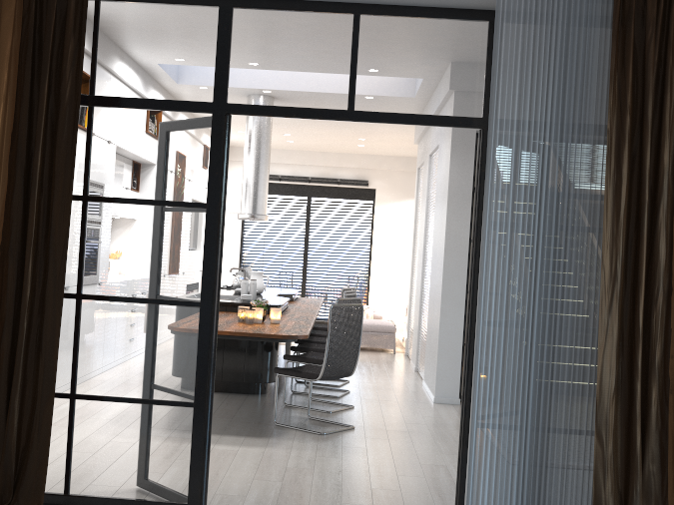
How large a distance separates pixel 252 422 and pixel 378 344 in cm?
593

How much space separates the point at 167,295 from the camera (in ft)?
15.0

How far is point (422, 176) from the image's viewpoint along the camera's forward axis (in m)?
12.1

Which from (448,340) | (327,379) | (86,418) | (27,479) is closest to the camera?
(27,479)

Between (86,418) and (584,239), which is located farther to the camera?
(86,418)

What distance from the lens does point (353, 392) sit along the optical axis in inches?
356

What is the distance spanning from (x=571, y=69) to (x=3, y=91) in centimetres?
276

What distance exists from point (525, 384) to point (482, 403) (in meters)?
0.23

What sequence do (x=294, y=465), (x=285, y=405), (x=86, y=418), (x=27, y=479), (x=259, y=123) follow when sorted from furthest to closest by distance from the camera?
(x=259, y=123), (x=285, y=405), (x=294, y=465), (x=86, y=418), (x=27, y=479)

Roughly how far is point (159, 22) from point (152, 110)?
0.46m

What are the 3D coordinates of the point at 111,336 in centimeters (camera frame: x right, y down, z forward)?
(-118, 44, 458)

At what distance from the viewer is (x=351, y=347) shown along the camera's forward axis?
710cm

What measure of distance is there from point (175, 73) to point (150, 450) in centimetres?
197

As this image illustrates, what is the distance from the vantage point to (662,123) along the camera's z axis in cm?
423

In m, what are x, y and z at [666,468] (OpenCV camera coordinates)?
(1.55, 1.02, 4.22)

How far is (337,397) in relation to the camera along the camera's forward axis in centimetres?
863

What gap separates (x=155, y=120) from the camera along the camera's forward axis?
180 inches

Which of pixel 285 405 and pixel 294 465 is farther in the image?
pixel 285 405

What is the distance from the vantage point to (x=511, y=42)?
14.2 feet

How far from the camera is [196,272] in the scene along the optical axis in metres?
4.58

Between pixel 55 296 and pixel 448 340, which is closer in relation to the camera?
pixel 55 296

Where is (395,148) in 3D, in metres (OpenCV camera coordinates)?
(1.05, -1.86, 15.84)

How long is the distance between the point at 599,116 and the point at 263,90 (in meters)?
1.68
